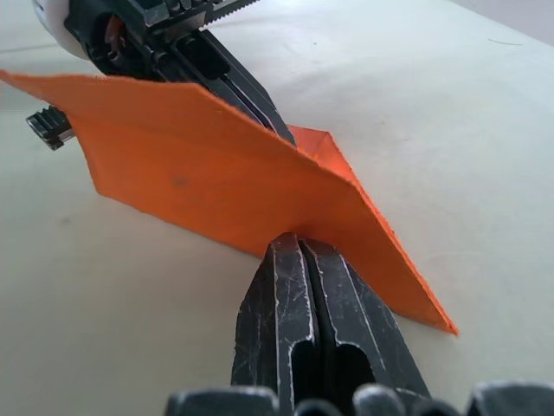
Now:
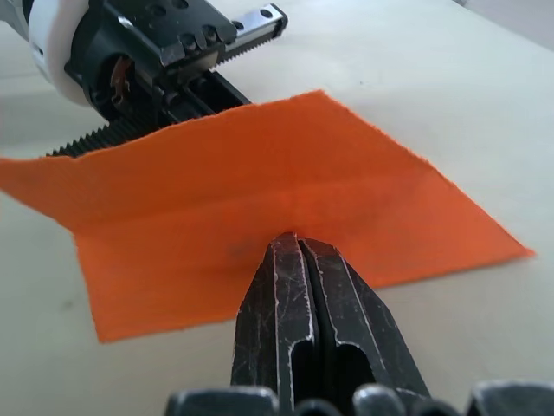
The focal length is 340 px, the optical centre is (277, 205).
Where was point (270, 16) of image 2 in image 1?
out of view
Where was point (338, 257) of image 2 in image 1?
on the gripper
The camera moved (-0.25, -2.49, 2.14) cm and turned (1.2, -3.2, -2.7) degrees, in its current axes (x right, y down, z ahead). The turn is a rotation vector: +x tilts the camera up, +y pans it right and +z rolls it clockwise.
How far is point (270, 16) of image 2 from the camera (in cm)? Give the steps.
In image 1: out of view, so can't triangulate
Depth by eye ≈ 14.8 cm
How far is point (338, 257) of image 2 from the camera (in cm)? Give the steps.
In image 1: it moves with the camera, so can't triangulate
Depth by eye ≈ 7.8 cm
